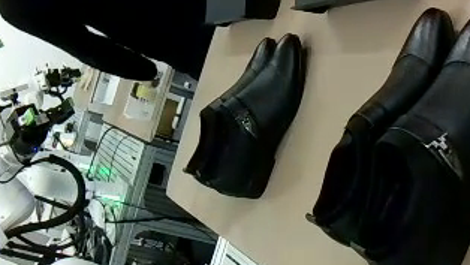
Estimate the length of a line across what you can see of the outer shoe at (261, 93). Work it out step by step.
Real size ≈ 26.8 cm
Edge pixels: (221, 193), (286, 35)
Apparent size = √((286 − 221)² + (193 − 35)²) = 171 px
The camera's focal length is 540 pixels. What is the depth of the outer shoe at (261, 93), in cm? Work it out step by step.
Depth = focal length × real size / apparent size = 540 × 26.8 / 171 = 84.6 cm
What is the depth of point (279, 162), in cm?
83.3
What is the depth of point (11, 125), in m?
1.086
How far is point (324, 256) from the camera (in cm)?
67.1
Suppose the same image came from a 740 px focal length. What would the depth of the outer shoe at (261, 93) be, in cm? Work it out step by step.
Depth = focal length × real size / apparent size = 740 × 26.8 / 171 = 116.0 cm
